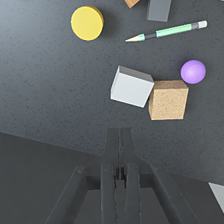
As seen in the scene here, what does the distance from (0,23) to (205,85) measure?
38.8 centimetres

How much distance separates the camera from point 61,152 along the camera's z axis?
2.060ft

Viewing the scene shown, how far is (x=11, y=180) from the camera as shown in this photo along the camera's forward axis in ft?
1.644

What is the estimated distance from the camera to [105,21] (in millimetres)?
303

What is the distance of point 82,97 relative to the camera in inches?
15.03

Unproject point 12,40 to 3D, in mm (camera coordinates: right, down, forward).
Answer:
(-171, -123, 323)

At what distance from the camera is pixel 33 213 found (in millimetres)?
454

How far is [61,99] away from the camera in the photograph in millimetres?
385

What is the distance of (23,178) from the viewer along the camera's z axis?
0.514 m

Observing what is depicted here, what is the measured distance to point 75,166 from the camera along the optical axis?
1.974ft

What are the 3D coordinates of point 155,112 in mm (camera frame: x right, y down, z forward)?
(85, 0, 352)

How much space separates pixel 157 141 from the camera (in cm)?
44.6

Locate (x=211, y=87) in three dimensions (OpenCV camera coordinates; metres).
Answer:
(0.207, -0.050, 0.365)

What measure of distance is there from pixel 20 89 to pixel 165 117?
293 millimetres
